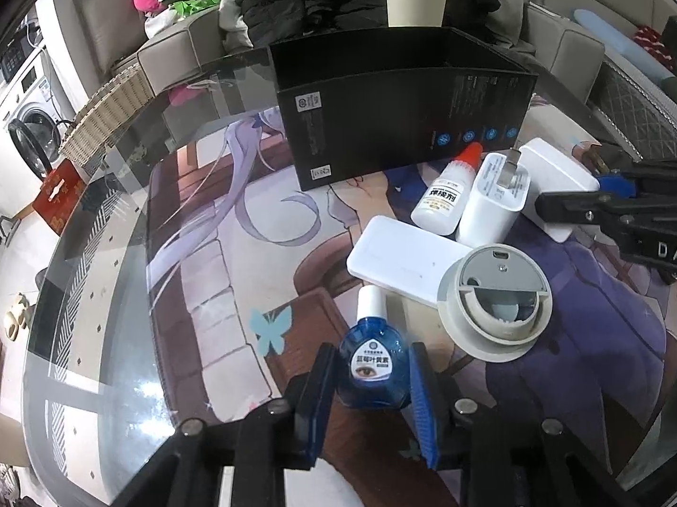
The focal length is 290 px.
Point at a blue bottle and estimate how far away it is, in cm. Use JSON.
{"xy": [373, 378], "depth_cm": 10.9}
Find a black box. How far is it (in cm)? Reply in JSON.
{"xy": [368, 101], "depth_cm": 13.7}
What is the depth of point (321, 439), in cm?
7.8
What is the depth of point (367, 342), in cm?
11.6
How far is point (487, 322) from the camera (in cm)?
11.3
